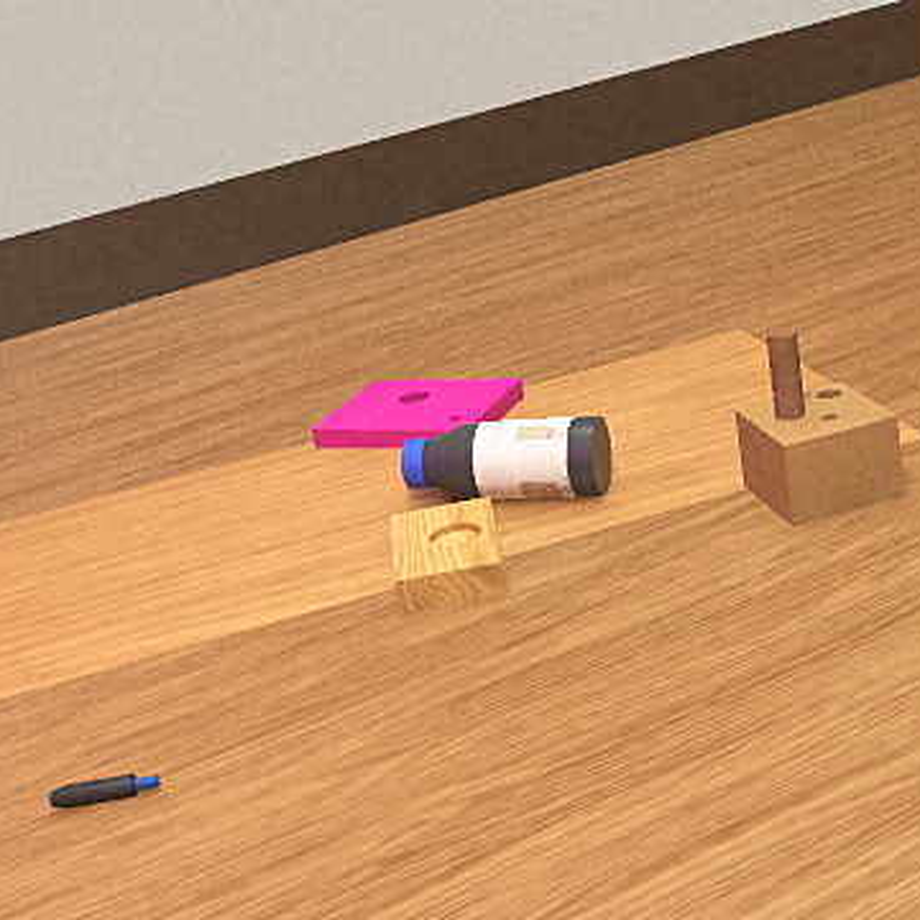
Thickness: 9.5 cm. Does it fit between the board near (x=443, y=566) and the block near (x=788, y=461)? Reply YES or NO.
YES.
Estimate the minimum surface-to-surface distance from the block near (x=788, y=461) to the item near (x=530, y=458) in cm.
7.9
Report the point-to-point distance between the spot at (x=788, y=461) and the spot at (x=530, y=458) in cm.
15.2
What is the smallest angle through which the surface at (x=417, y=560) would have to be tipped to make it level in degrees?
0
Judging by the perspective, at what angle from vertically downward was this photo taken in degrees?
69
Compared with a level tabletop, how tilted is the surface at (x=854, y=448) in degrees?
90
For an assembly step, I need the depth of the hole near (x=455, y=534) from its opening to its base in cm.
0.5
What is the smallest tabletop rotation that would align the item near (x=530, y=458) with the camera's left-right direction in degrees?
17
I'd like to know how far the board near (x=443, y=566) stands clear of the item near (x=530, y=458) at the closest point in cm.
2.1
